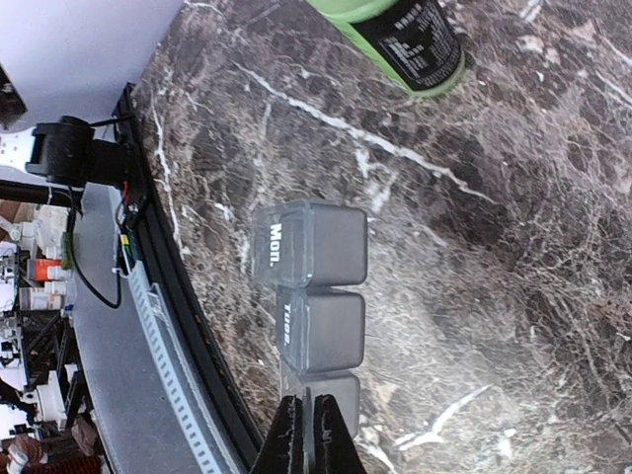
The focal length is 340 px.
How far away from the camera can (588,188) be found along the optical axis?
4.94 inches

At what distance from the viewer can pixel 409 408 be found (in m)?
0.18

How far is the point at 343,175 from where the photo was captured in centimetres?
21.9

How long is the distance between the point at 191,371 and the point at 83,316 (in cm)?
43.5

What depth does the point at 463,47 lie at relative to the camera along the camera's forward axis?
169 millimetres

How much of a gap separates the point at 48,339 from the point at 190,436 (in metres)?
3.16

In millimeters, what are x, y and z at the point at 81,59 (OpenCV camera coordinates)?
(-398, -315, 449)

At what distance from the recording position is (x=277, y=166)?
0.26m

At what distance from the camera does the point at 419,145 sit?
186mm

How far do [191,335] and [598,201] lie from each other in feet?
1.13

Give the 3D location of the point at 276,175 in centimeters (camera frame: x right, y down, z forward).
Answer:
(-2.3, -4.8, 25.7)

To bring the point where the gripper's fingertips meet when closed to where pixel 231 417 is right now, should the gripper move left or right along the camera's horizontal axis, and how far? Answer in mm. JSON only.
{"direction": "left", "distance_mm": 68}

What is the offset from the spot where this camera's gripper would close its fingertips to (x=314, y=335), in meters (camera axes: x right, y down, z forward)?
(0.002, -0.023, 0.006)

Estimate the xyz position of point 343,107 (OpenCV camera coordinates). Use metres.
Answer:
(0.025, -0.091, 0.223)

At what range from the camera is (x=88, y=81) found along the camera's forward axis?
0.49 m

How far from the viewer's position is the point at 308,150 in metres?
0.24

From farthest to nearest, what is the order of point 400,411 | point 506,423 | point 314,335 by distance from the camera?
point 400,411, point 506,423, point 314,335

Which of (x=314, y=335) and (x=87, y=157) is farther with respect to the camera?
(x=87, y=157)

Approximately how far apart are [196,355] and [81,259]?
478 mm

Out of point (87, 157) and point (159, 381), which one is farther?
point (87, 157)

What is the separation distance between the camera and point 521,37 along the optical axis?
5.71 inches

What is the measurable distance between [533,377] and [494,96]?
152mm

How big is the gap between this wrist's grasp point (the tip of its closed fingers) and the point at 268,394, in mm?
171

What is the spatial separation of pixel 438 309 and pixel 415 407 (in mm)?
60

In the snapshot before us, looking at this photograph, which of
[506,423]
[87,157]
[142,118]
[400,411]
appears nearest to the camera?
[506,423]

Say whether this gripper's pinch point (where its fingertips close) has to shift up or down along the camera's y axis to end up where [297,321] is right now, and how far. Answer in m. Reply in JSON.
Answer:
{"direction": "up", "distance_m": 0.026}

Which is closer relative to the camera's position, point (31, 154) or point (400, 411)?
point (400, 411)
